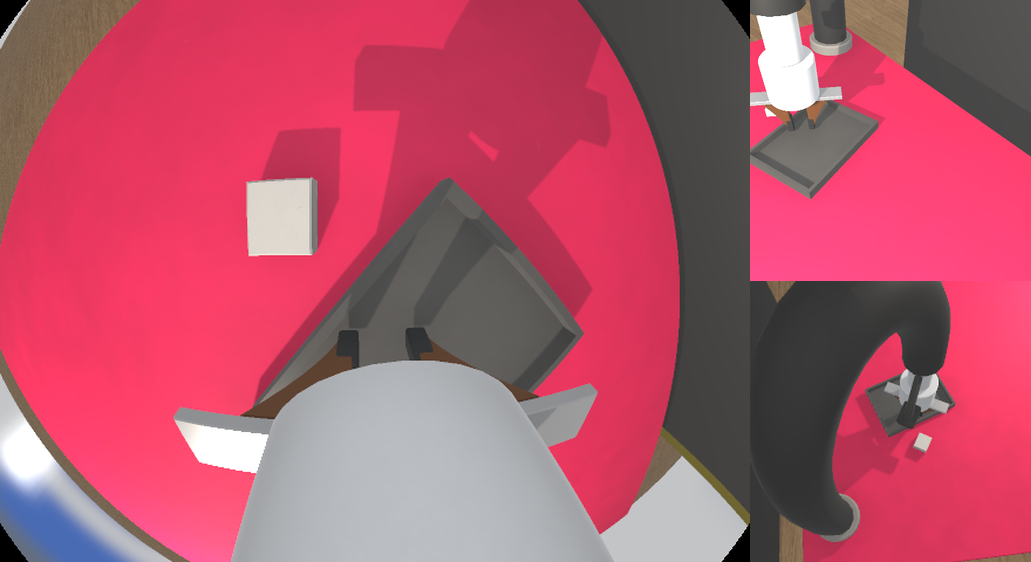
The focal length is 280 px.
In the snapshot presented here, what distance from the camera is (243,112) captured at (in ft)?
0.362

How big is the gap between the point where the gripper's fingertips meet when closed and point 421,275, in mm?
35

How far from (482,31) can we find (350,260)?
150 millimetres

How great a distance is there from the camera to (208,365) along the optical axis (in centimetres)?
14.3

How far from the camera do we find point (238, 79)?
0.105 m

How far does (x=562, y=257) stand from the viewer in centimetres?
13.5

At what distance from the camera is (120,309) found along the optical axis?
13.2 cm

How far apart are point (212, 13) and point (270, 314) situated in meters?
0.189

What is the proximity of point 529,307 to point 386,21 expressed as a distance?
0.174 metres

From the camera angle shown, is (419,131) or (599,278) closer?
(419,131)

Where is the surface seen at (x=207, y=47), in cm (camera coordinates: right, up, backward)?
(-9.5, 13.3, -9.7)

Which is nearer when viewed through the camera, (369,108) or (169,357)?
(369,108)

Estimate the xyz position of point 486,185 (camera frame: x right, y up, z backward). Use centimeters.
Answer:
(5.5, 4.7, -12.4)

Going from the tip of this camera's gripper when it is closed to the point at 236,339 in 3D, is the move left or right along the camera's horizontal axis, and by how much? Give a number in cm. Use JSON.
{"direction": "left", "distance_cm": 8.0}

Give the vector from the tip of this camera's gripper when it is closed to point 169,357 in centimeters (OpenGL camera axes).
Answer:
(-13.7, -2.2, -0.9)

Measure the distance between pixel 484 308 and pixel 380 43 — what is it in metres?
0.149

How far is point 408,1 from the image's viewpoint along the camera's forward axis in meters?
0.096

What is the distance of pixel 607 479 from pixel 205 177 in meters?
0.531

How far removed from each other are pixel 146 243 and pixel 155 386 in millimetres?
104

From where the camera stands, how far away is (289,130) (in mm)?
114

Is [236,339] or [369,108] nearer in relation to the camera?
[369,108]

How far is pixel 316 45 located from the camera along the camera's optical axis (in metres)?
0.103

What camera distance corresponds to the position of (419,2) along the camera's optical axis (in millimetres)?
97

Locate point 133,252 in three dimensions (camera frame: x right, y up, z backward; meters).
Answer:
(-0.148, 0.018, -0.124)

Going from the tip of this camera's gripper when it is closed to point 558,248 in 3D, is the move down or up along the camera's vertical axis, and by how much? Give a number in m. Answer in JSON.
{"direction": "up", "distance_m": 0.046}
